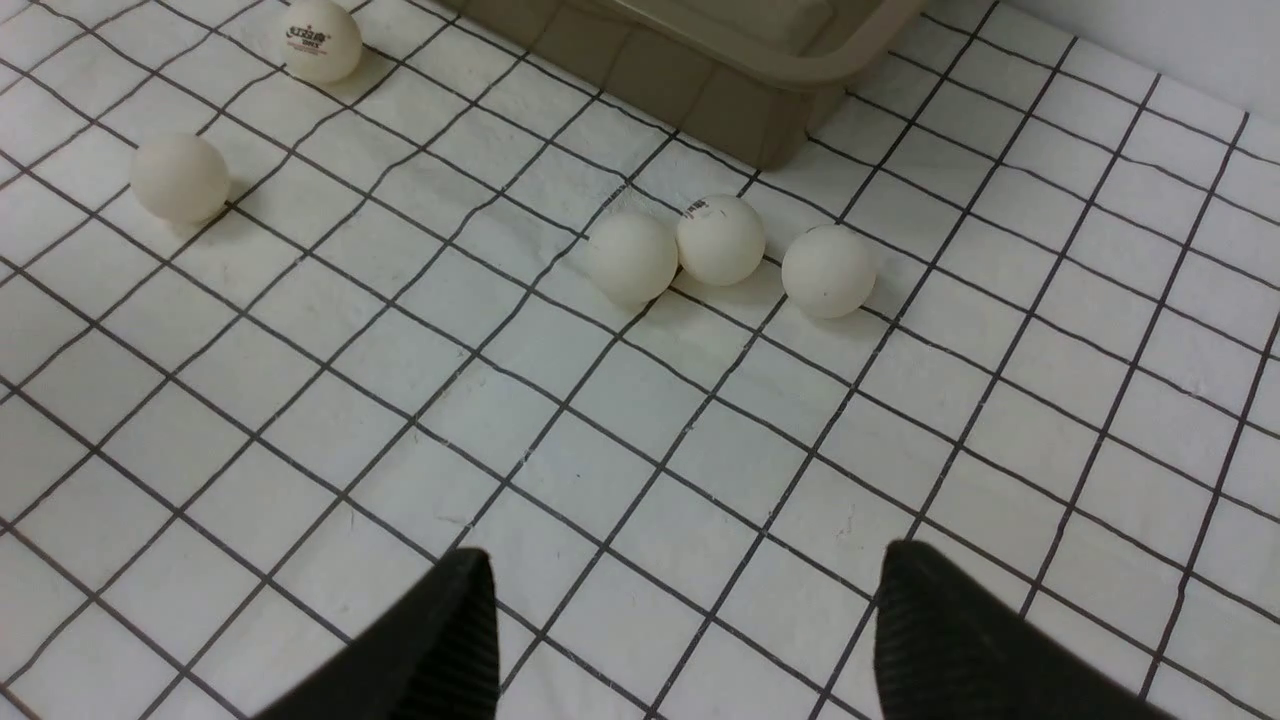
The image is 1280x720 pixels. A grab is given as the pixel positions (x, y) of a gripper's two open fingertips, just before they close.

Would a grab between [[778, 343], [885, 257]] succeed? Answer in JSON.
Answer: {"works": true}

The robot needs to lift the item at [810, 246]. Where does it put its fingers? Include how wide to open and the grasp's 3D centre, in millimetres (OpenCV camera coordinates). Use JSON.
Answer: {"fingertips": [[762, 341], [896, 258]], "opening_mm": 78, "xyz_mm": [76, -34, 398]}

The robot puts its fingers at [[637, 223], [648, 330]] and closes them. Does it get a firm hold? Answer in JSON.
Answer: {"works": true}

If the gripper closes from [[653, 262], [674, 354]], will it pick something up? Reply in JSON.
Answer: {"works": false, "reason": "finger_hits_object"}

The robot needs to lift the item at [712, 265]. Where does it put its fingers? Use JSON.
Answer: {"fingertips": [[577, 292], [767, 244]]}

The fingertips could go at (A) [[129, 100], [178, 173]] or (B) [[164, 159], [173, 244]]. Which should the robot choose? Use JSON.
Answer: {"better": "B", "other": "finger_hits_object"}

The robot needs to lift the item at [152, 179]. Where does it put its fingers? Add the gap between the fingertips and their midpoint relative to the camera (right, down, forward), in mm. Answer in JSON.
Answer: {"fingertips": [[109, 223], [267, 165]], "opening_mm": 72, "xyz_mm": [-215, -84, 417]}

